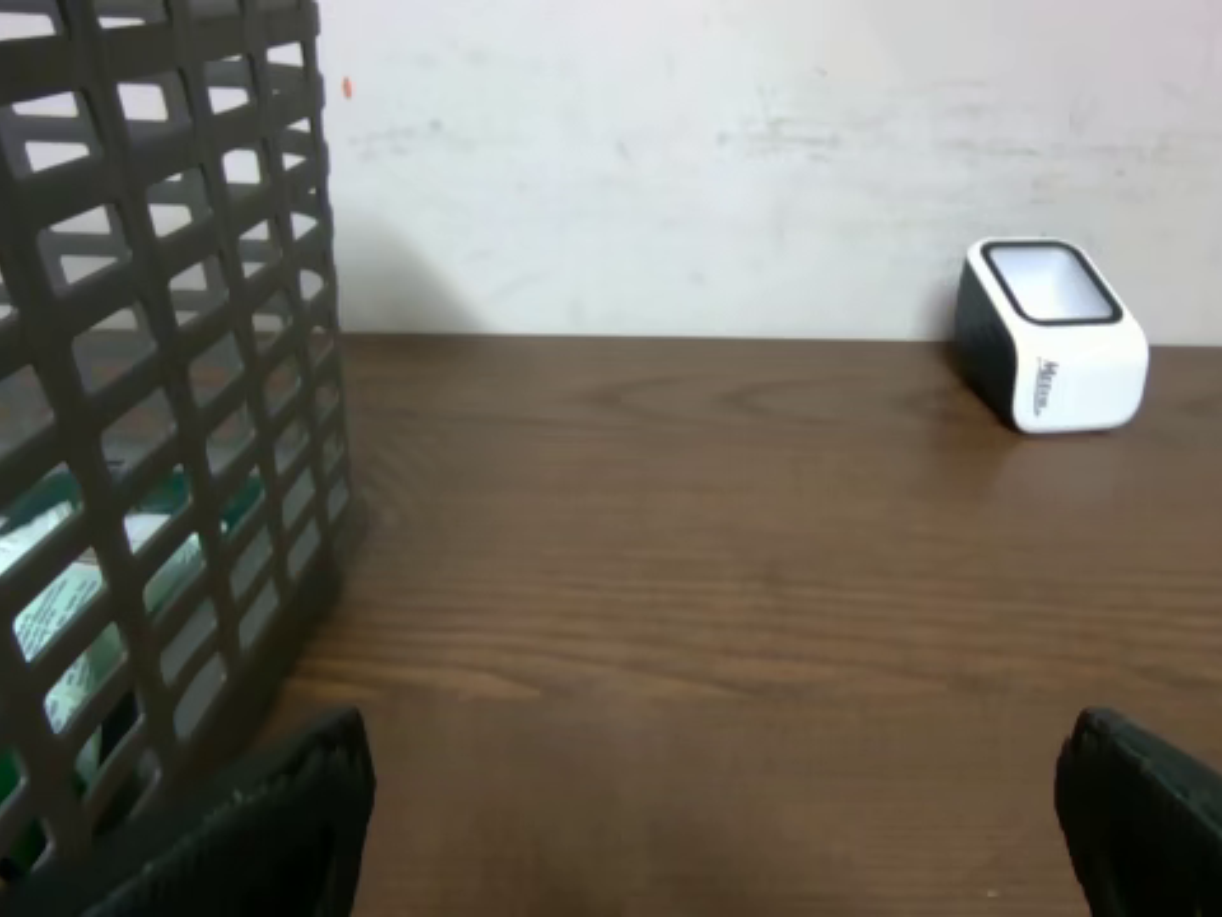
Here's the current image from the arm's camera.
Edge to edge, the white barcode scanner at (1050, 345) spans 5 inches.
